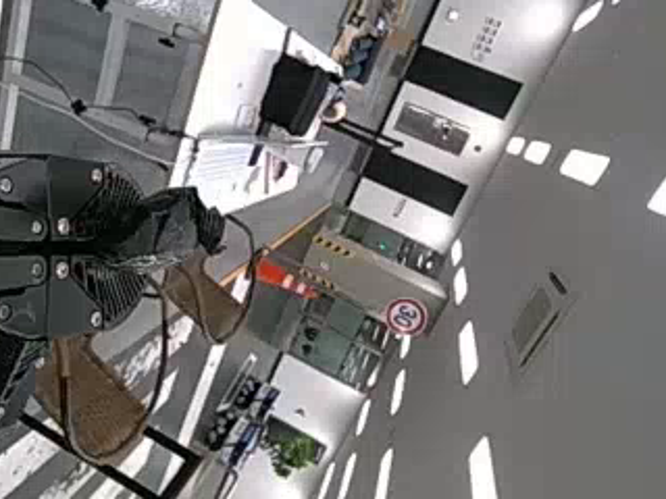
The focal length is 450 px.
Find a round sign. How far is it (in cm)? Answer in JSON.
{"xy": [408, 312], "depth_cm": 484.6}
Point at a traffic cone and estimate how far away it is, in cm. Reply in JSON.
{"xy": [273, 275], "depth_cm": 499.0}
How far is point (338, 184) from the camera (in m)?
9.293
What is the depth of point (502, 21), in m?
8.862
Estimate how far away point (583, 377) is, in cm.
285.7
